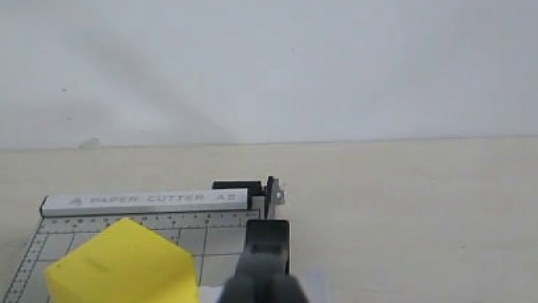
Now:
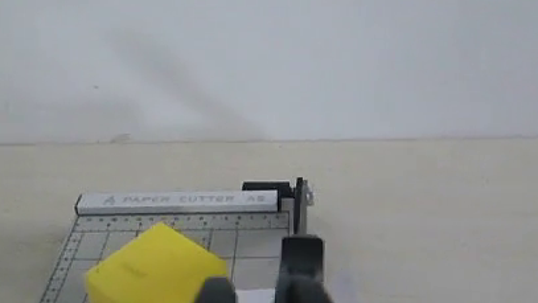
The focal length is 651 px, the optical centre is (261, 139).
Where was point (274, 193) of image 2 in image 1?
[244, 192]
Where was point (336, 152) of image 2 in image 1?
[308, 153]
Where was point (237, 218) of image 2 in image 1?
[206, 217]
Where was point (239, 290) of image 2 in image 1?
[206, 286]
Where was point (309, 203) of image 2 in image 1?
[280, 201]
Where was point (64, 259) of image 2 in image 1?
[27, 261]
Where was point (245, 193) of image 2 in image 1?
[215, 192]
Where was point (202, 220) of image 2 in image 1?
[171, 219]
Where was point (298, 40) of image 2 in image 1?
[268, 39]
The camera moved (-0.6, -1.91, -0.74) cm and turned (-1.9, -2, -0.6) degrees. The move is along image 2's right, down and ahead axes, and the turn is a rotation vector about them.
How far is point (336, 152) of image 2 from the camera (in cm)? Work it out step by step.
Match in image 1: (308, 153)
Lens distortion: small
Corrected for the turn = (308, 153) rotated by (1.9, 2, 0.6) degrees = (331, 132)
Disparity in y = 132 − 152 = -20 px
Pixels from centre = 132 − 139 = -7 px
Depth = (focal length × move down − pixels from centre × move ahead) / disparity = (651 × (-1.91) − (-7) × (-0.74)) / (-20) = (-1243.41 − 5.18) / (-20) = -1248.59 / (-20) = 62.4 cm
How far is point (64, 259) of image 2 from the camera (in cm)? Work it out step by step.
Match in image 1: (27, 261)
Lens distortion: small
Corrected for the turn = (27, 261) rotated by (1.9, 2, 0.6) degrees = (52, 235)
Disparity in y = 235 − 259 = -24 px
Pixels from centre = 235 − 139 = 96 px
Depth = (focal length × move down − pixels from centre × move ahead) / disparity = (651 × (-1.91) − 96 × (-0.74)) / (-24) = (-1243.41 − (-71.04)) / (-24) = -1172.37 / (-24) = 48.8 cm
